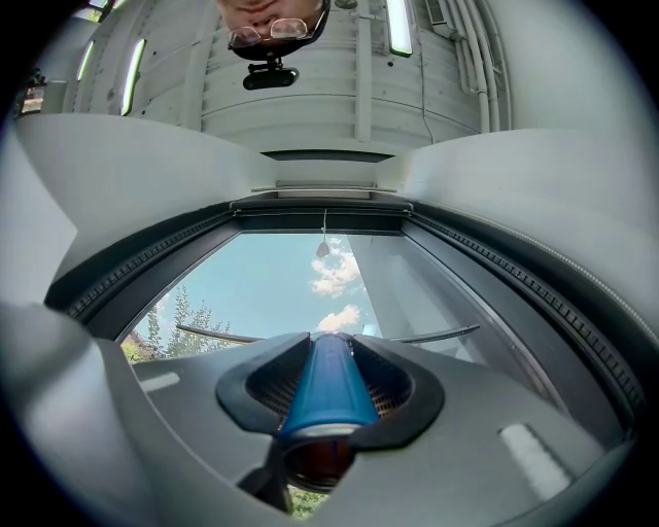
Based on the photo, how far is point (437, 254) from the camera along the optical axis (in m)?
0.376

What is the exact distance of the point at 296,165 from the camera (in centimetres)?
107.6

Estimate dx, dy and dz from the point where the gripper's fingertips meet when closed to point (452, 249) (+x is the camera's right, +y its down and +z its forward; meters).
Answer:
(0.291, -0.072, 0.210)

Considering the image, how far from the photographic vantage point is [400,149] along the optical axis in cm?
112.2

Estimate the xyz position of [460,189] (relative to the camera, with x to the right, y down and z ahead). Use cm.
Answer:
(36.7, -19.5, 35.3)

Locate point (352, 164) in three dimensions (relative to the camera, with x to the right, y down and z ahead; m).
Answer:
(0.151, -0.727, 1.098)

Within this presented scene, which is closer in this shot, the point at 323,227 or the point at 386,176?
the point at 323,227

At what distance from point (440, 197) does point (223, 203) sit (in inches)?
30.25

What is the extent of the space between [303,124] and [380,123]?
28.77 inches

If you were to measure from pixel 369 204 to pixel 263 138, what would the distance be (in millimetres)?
1413

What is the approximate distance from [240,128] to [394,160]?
1491mm

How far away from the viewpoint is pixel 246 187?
650 mm

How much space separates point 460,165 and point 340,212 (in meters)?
0.405

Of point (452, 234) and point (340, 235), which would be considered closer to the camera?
point (452, 234)

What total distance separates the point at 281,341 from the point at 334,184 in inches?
47.18

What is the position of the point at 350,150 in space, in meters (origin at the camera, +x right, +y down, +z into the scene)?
(0.144, -0.884, 1.135)

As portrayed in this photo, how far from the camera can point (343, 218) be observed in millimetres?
536

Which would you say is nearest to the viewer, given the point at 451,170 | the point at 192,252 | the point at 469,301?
the point at 469,301

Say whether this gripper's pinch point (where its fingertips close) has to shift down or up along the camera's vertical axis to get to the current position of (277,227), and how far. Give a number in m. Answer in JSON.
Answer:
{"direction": "up", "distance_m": 0.164}

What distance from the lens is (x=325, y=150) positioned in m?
1.149

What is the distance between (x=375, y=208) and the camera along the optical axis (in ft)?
1.733

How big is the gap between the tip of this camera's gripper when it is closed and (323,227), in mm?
491

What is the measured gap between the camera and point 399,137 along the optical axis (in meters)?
1.237

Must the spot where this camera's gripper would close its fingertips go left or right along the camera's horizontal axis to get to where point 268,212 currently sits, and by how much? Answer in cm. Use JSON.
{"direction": "left", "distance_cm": 22.0}

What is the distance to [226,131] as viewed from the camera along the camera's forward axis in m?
1.117

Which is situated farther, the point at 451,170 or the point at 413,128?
the point at 413,128

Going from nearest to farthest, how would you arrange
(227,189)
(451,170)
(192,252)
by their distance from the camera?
(192,252) → (451,170) → (227,189)
